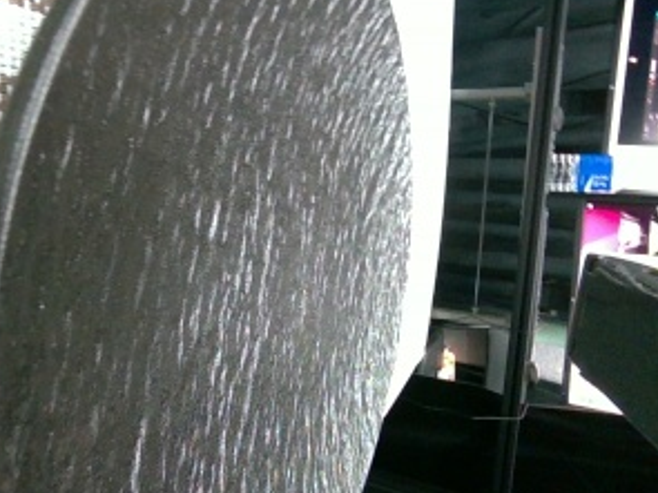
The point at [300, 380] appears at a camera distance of 16.5 cm.
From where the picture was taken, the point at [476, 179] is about 169.2 cm away.
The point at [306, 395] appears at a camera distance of 17.0 cm.
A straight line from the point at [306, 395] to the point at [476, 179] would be 163.0 cm long.
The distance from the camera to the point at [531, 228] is 110.3 cm.
